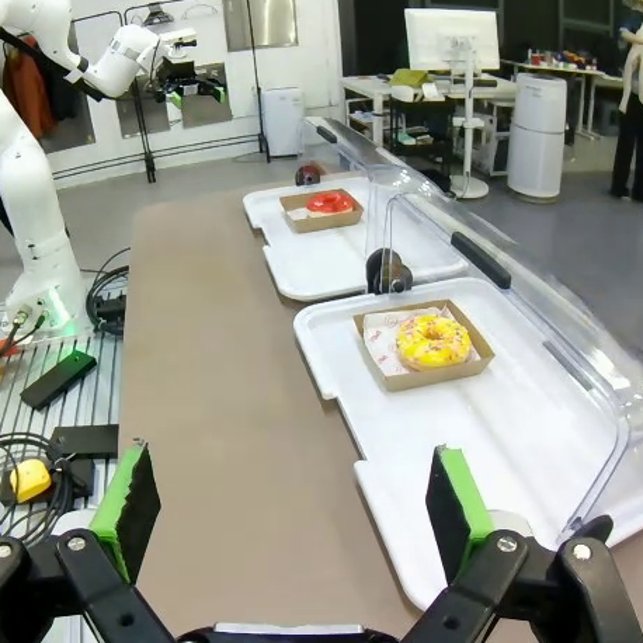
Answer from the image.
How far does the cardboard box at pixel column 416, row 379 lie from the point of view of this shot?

Around 57.2 cm.

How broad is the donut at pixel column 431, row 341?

Around 9.3 cm.

